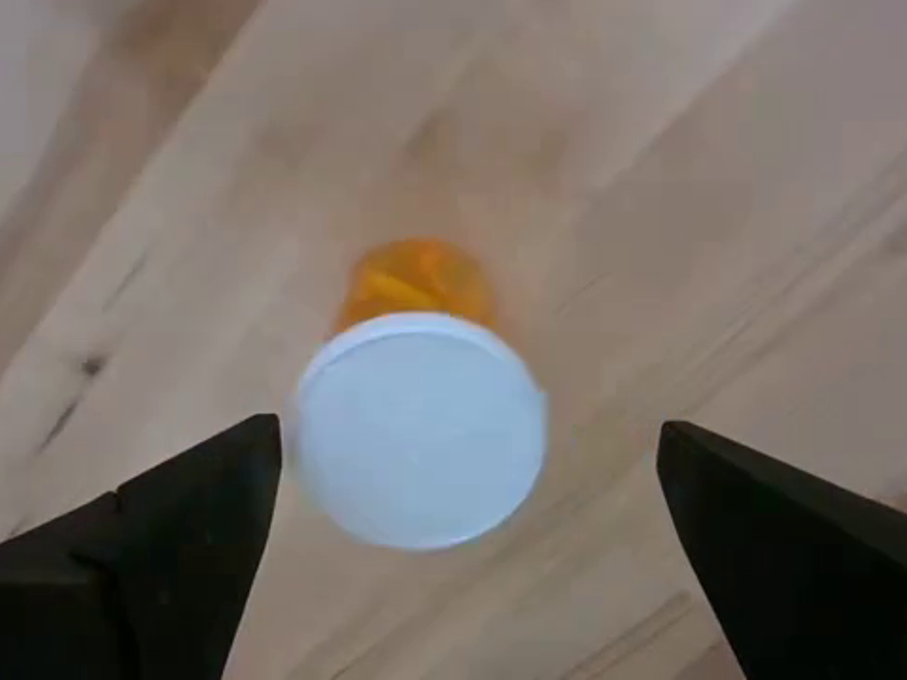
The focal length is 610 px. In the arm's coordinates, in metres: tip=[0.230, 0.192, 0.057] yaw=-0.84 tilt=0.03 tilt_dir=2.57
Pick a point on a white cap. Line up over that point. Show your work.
White cap: at (416, 427)
Spot straight below the gripper: (479, 452)
Error right in the image ≈ -0.010 m
Error up in the image ≈ 0.008 m
Image right, in the arm's axes = (cos(yaw), sin(yaw)) = (cos(-0.84), sin(-0.84)) = (0.667, -0.745)
Image up, in the arm's axes = (-sin(yaw), cos(yaw)) = (0.745, 0.667)
Move = error right × image right + error up × image up = -0.010 × (0.667, -0.745) + 0.008 × (0.745, 0.667) = (-0.001, 0.013) m
Target = tip + move = (0.230, 0.192) + (-0.001, 0.013) = (0.229, 0.205) m
Distance to move = √((-0.001)² + 0.013²) = 0.013 m
Lined up before the move (within 0.02 m)? 0.013 < 0.02, so yes
